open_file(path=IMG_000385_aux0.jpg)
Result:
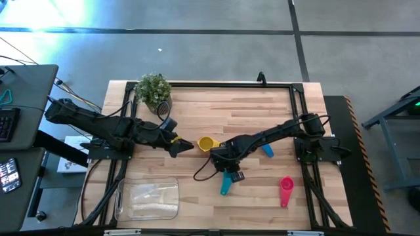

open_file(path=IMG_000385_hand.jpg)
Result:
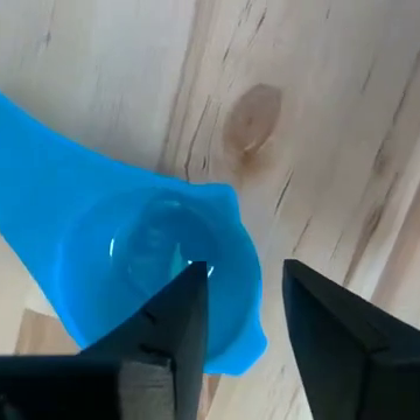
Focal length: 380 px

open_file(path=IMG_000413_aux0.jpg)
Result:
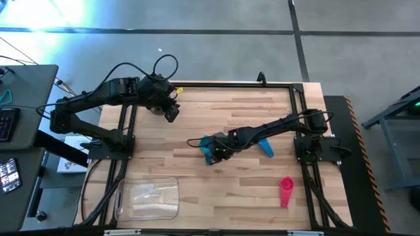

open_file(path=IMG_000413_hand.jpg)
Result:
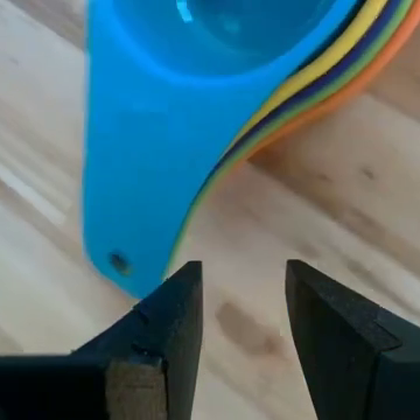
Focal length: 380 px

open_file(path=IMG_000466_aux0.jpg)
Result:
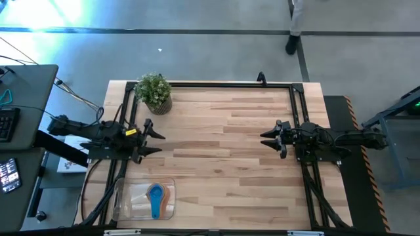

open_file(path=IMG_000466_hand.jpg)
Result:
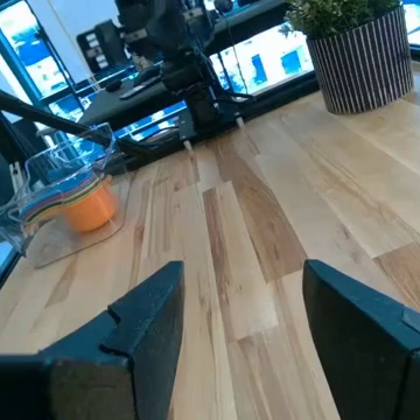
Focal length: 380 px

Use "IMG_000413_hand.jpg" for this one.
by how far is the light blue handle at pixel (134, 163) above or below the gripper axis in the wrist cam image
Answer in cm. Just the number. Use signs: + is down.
-3.4
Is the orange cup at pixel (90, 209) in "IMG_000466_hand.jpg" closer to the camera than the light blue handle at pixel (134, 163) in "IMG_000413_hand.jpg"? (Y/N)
N
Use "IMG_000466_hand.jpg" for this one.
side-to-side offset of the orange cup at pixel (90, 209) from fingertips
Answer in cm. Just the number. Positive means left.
17.8
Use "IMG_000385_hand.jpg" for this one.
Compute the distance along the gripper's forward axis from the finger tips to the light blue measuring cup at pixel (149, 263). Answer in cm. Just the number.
3.0
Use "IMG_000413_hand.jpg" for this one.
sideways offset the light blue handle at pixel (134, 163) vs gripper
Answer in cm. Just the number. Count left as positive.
3.0
